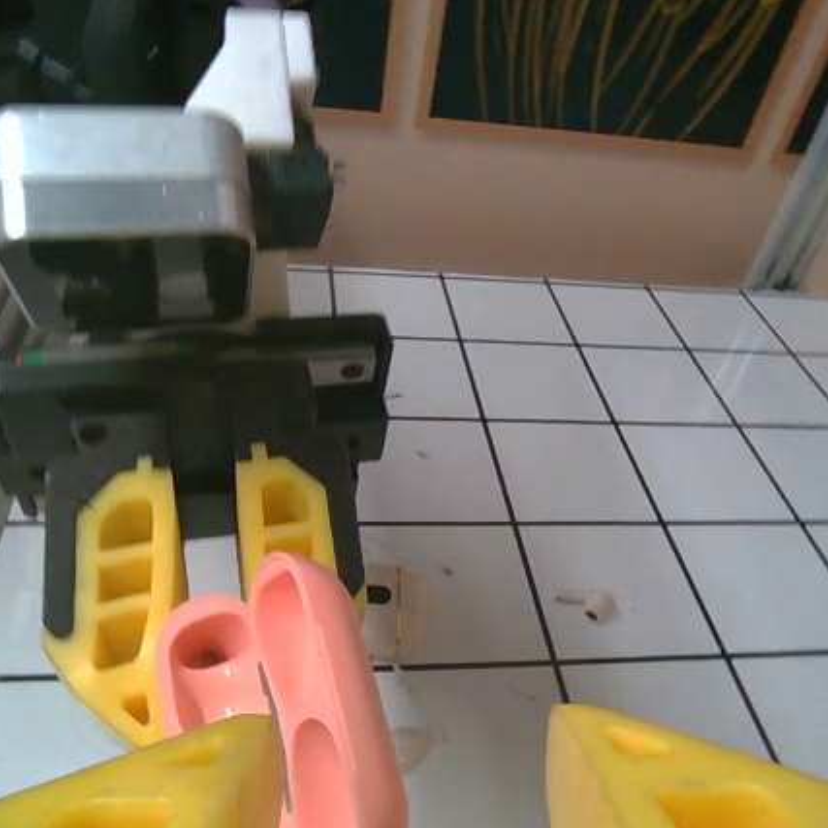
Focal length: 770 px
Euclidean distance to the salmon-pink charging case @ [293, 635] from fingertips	55 millimetres
